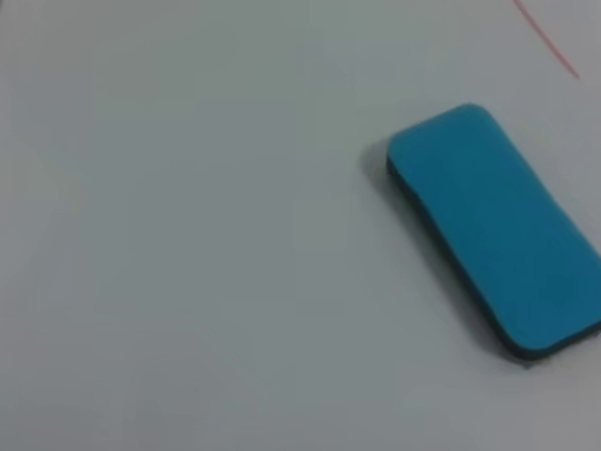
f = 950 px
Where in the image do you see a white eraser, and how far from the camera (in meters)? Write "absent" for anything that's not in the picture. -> absent
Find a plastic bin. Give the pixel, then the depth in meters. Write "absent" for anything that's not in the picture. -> absent
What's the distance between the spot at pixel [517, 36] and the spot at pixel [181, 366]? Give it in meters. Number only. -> 0.204
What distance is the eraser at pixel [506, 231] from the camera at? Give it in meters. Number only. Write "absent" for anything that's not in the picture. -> 0.371
